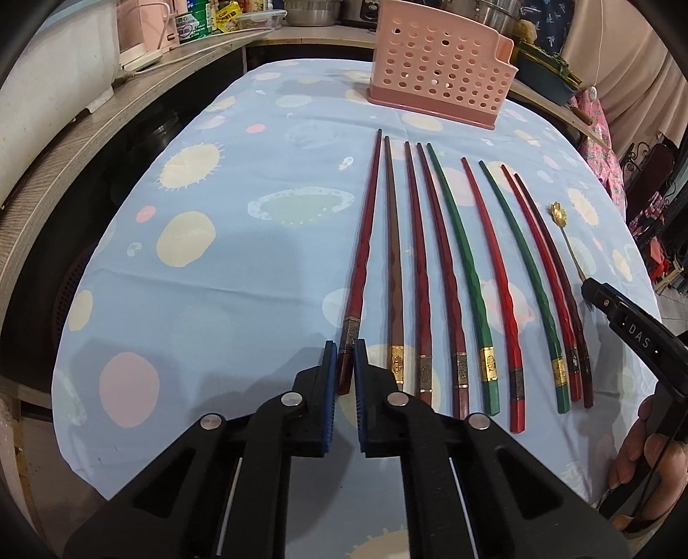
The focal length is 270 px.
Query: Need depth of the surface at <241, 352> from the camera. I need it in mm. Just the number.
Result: 128
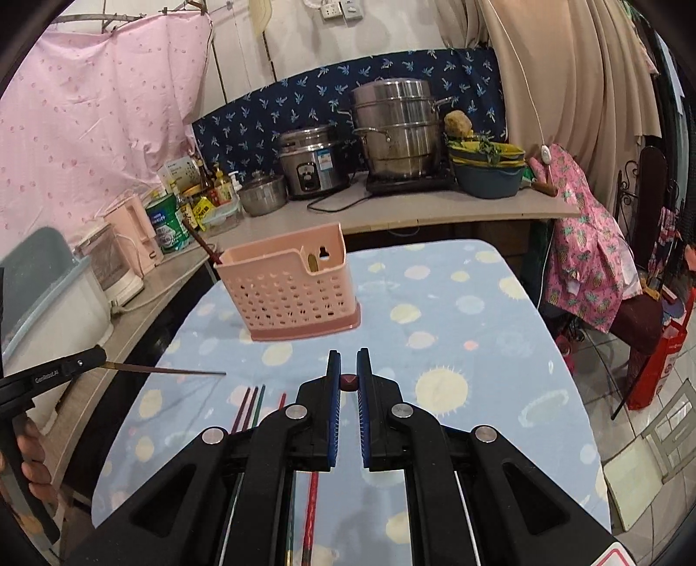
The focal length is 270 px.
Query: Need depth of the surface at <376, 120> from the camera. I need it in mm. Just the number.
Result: 681
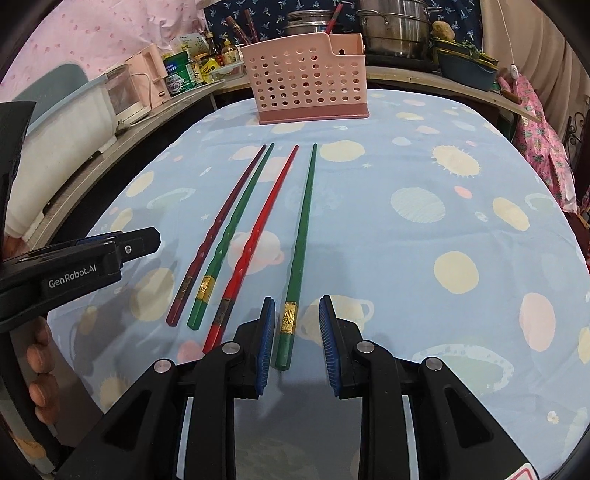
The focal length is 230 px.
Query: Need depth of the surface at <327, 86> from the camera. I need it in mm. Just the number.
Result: 281
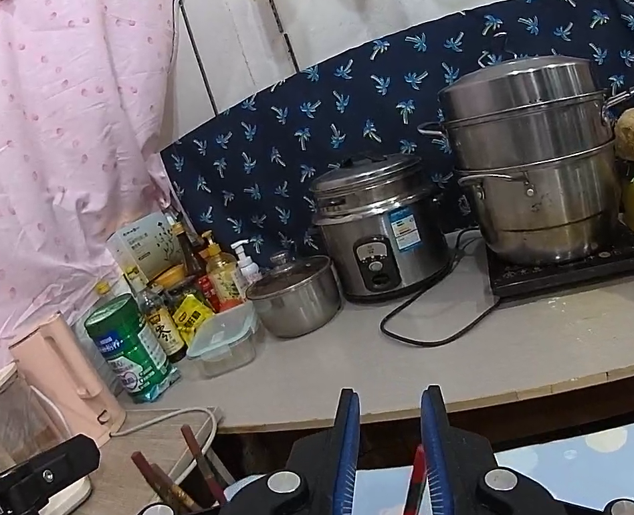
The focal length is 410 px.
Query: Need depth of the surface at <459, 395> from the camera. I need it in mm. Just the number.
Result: 471
